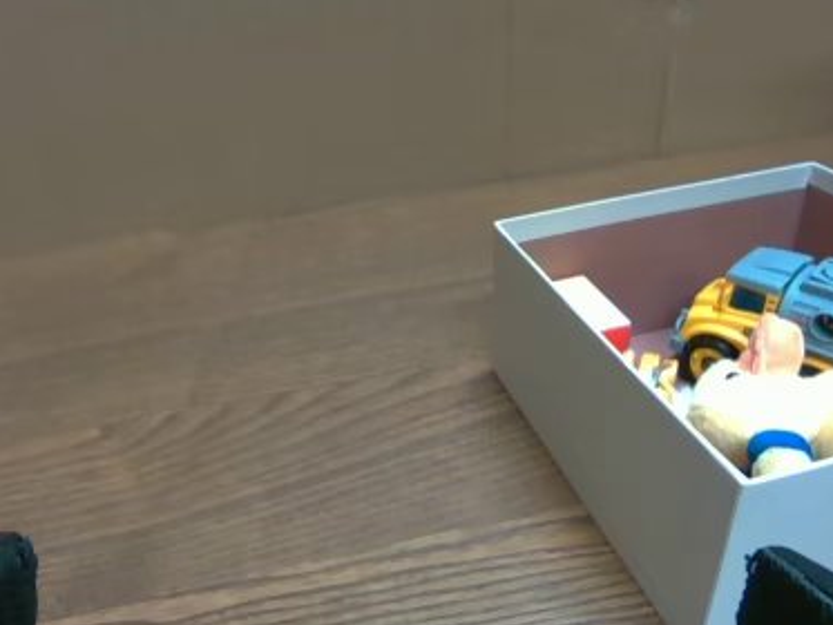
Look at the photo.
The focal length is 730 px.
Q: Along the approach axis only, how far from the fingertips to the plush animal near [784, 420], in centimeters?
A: It's 17.5cm.
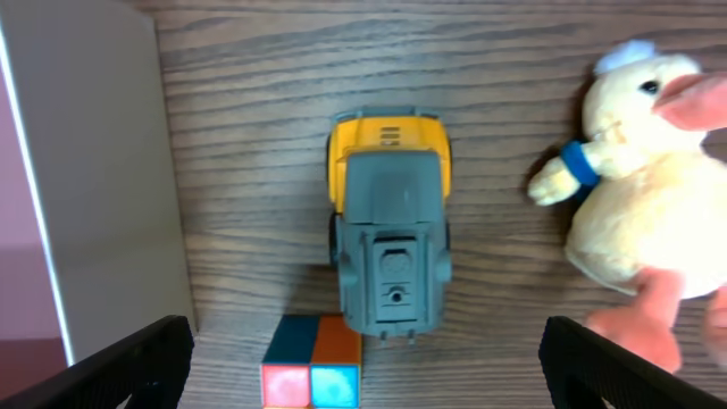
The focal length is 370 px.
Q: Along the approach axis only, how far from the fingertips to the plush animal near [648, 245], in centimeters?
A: It's 6.0cm.
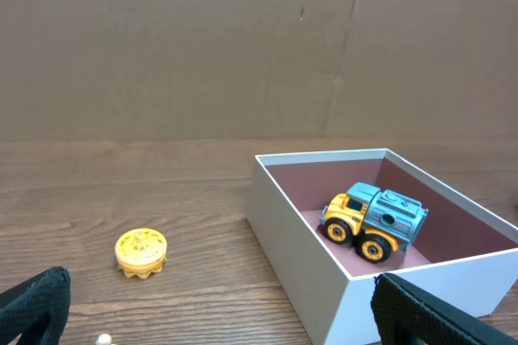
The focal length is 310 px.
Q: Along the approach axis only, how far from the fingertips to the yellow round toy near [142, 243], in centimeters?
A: It's 18.3cm.
